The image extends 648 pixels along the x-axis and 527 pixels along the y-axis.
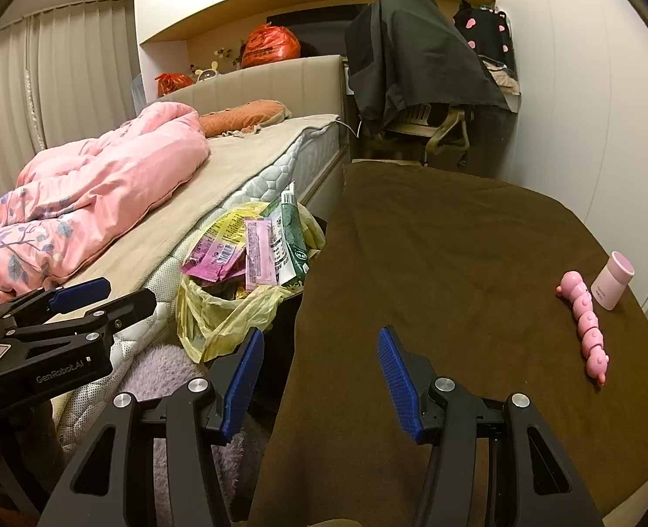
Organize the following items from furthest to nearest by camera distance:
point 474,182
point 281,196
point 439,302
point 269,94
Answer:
point 269,94, point 474,182, point 281,196, point 439,302

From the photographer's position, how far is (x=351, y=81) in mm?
1008

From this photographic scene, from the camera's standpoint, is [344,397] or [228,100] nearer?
[344,397]

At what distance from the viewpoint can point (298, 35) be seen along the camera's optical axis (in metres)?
1.51

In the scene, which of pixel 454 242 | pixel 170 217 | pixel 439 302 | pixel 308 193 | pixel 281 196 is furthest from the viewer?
pixel 308 193

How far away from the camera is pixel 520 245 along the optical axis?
0.31 metres

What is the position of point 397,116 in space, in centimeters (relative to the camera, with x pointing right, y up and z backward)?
(32.6, 65.2, -104.1)

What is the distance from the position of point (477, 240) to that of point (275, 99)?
1316 millimetres

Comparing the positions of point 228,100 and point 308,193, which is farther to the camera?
point 228,100

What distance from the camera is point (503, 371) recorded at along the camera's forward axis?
6.86 inches

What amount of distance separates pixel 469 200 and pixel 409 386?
0.43 metres

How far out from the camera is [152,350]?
27.7cm

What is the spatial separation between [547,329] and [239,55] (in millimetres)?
2323

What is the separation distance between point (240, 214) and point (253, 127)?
2.767 ft

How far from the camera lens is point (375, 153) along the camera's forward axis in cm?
162.0

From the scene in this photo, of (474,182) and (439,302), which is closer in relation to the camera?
(439,302)

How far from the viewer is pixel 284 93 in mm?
1193

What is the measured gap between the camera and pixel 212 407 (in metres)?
0.07

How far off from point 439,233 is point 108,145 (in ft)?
3.25

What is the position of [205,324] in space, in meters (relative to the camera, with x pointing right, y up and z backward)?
(-0.140, -0.072, -0.291)

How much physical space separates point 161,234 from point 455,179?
53.9 centimetres

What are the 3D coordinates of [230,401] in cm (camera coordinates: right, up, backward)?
(-2.8, -4.2, -7.1)

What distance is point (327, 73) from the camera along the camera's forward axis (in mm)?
1092
